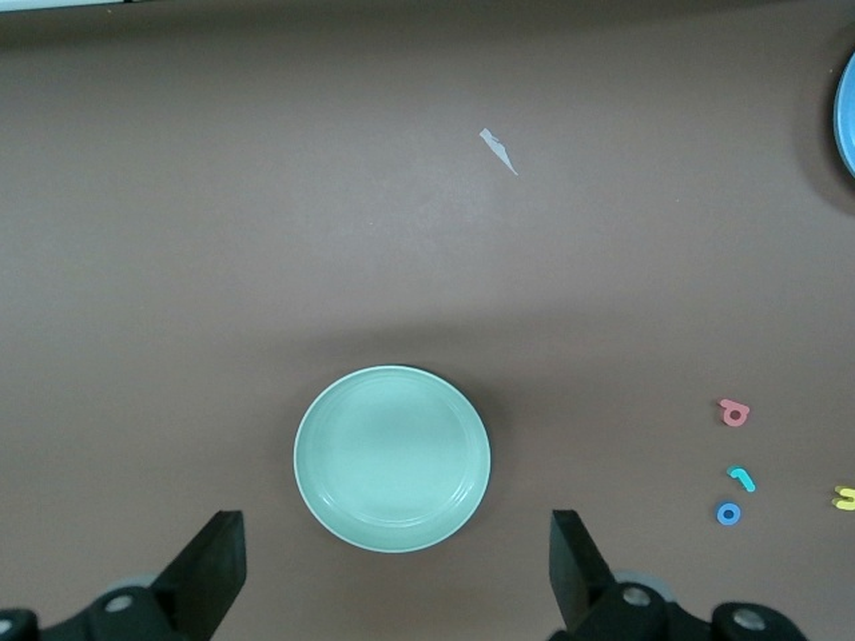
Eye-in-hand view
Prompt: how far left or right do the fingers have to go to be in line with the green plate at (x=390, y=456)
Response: left by 33 millimetres

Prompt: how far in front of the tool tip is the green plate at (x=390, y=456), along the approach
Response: 370 millimetres

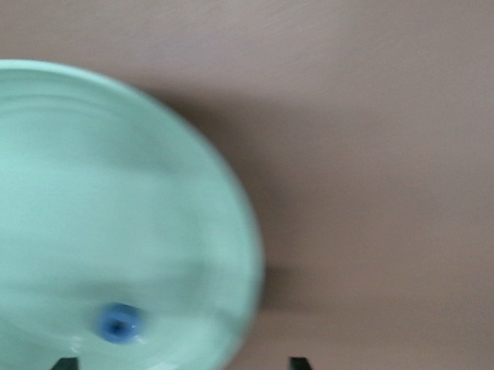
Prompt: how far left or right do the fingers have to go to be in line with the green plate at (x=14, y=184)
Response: left by 84 millimetres

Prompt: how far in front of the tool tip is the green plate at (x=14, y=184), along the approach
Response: 24 millimetres

